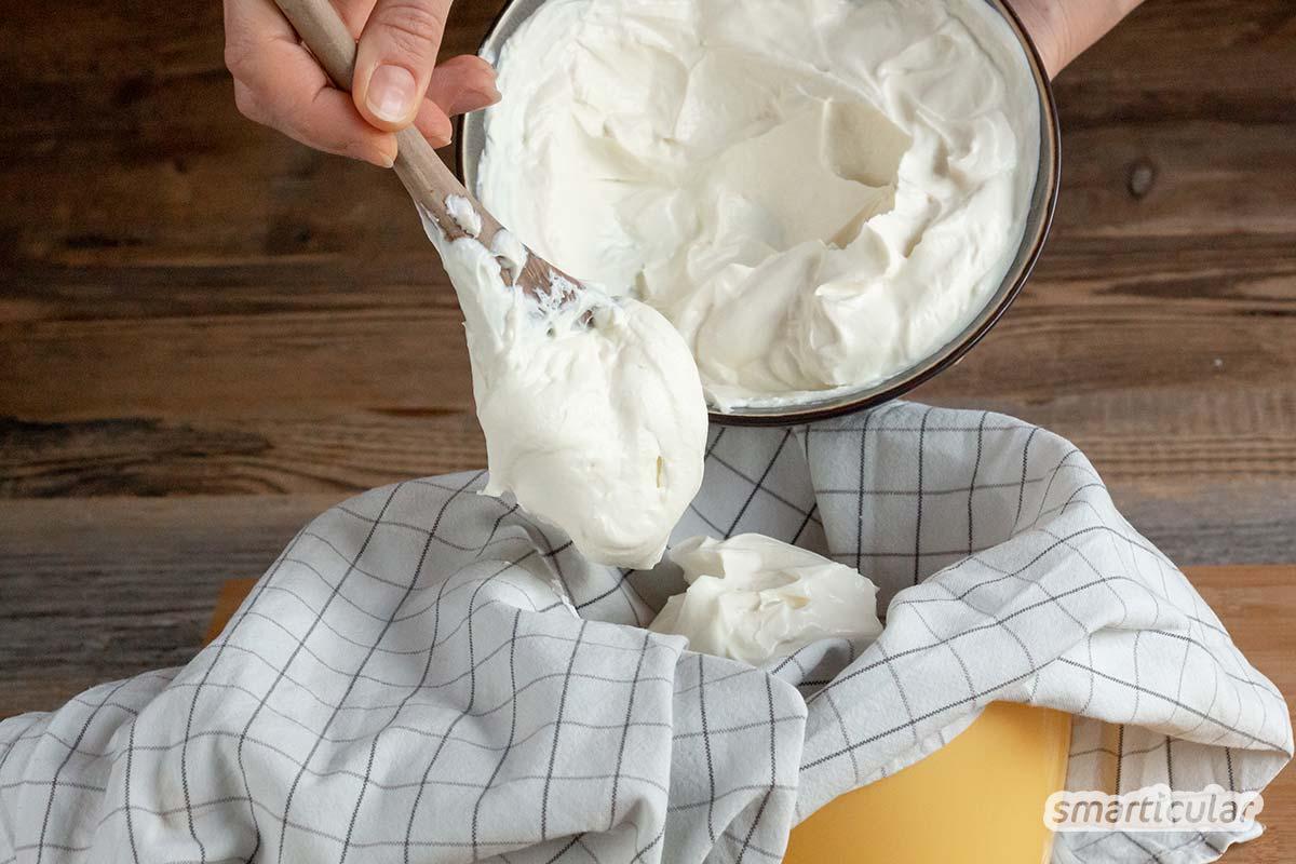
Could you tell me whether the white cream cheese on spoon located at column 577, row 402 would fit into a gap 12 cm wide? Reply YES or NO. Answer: YES.
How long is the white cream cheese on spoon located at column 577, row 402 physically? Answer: About 11.0 cm.
